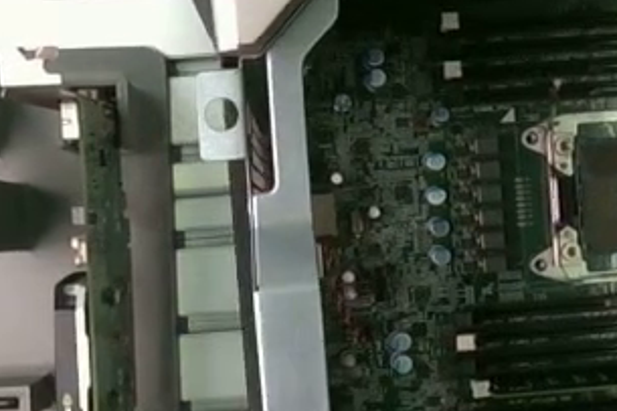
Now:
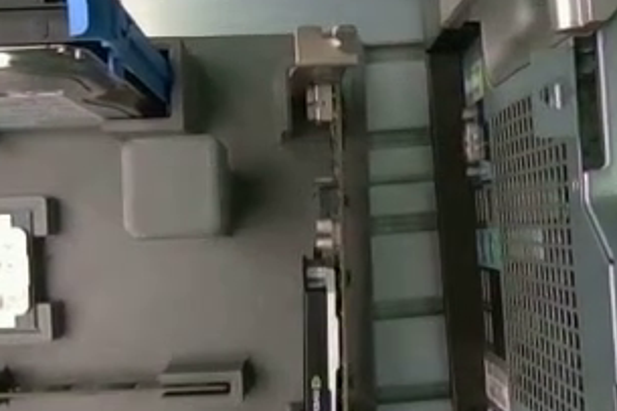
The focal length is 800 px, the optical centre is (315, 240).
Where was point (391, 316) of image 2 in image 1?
[200, 330]
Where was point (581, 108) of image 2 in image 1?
[254, 131]
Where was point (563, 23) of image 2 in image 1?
[223, 45]
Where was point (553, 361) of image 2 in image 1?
hidden
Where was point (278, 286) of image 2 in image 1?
hidden
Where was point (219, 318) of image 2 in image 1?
[20, 333]
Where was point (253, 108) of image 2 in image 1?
[54, 122]
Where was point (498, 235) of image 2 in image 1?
hidden
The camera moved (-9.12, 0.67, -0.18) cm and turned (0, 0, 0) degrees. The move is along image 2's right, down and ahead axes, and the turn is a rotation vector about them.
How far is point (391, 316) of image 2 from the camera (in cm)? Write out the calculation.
In image 1: (200, 330)
Lens distortion: small
Without the rotation = (200, 330) rotated by (0, 0, 0) degrees = (200, 330)
Disparity in x = 200 − 391 = -191 px
Pixels from centre = 200 − 315 = -115 px
Depth = (focal length × move right − pixels from centre × move ahead) ÷ disparity = (800 × (-9.12) − (-115) × (-0.18)) ÷ (-191) = (-7296 − 20.7) ÷ (-191) = -7316.7 ÷ (-191) = 38.3 cm
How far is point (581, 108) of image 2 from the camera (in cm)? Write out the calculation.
In image 1: (254, 131)
Lens distortion: small
Without the rotation = (254, 131) rotated by (0, 0, 0) degrees = (254, 131)
Disparity in x = 254 − 581 = -327 px
Pixels from centre = 254 − 315 = -61 px
Depth = (focal length × move right − pixels from centre × move ahead) ÷ disparity = (800 × (-9.12) − (-61) × (-0.18)) ÷ (-327) = (-7296 − 10.98) ÷ (-327) = -7306.98 ÷ (-327) = 22.3 cm
